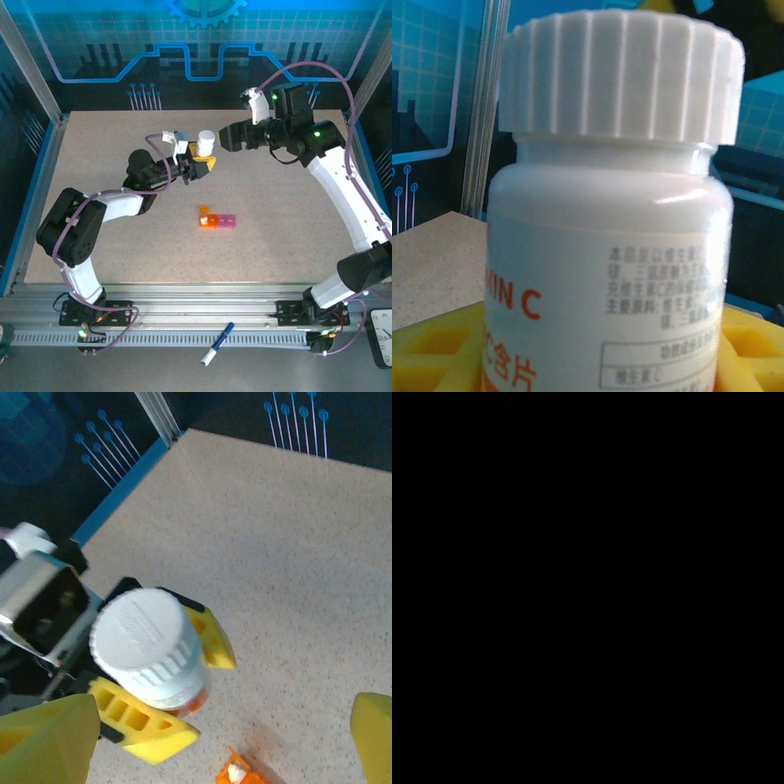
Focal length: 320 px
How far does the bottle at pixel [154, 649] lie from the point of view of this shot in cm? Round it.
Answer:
13 cm
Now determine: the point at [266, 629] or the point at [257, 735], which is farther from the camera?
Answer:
the point at [266, 629]
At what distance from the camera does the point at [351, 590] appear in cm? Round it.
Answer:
44 cm
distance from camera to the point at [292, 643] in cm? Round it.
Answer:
44 cm
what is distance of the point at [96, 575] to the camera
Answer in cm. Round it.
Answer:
67 cm
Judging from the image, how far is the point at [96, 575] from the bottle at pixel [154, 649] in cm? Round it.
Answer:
57 cm
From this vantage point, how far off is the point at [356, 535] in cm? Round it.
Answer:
47 cm
